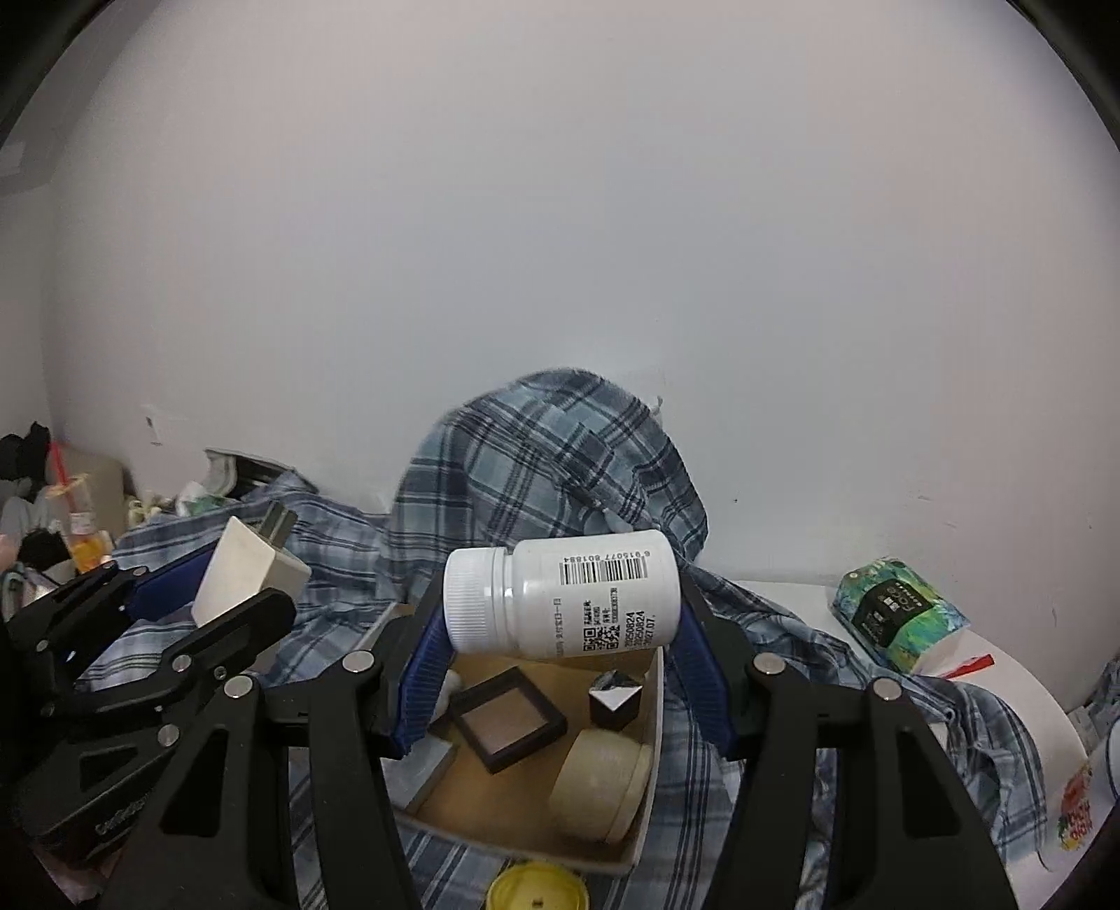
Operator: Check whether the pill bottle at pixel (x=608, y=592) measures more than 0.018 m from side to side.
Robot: yep
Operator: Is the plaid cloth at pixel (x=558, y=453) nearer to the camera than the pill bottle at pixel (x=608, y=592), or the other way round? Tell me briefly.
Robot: The pill bottle is the nearer one.
